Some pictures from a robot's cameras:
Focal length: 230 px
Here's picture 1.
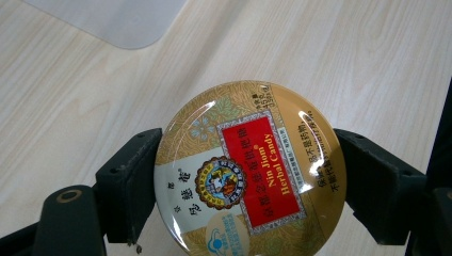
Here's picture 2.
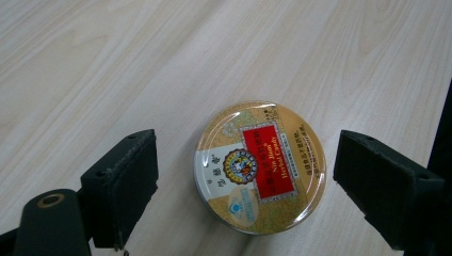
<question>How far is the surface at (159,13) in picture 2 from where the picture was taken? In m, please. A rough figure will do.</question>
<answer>0.18</answer>
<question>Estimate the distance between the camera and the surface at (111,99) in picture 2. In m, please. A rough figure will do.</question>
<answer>0.15</answer>
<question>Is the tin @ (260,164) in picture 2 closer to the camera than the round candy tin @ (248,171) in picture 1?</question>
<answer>nope</answer>
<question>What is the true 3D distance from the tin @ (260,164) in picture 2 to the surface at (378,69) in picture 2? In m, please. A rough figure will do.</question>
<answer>0.13</answer>
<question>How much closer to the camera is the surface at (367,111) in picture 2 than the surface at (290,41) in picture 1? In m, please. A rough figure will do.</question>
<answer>0.03</answer>
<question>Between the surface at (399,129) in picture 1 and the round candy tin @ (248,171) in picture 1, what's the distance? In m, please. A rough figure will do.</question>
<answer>0.16</answer>
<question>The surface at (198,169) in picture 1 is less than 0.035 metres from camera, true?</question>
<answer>nope</answer>
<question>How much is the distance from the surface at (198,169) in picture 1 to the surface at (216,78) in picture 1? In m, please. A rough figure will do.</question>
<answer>0.12</answer>
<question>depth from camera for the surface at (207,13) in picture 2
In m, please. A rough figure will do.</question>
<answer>0.18</answer>
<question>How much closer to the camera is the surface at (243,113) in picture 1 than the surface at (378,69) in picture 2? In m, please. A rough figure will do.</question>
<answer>0.10</answer>
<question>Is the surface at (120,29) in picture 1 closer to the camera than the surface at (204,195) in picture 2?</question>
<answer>nope</answer>
